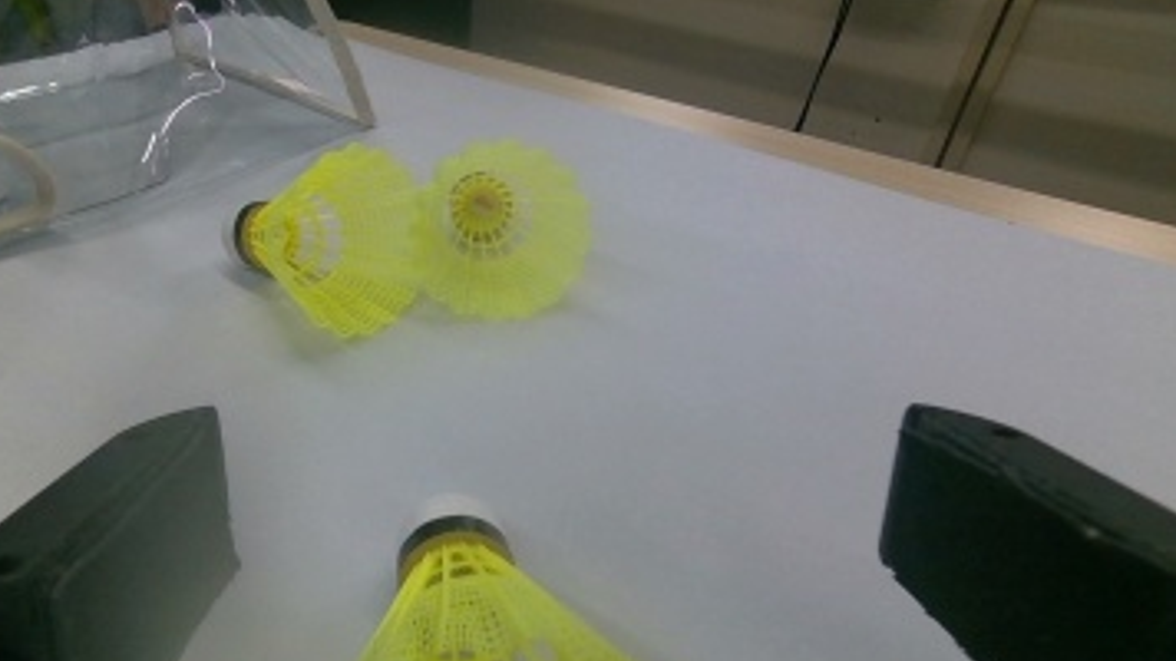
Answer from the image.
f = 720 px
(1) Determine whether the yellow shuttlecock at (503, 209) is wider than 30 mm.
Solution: yep
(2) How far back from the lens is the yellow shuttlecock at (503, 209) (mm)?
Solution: Estimated at 255 mm.
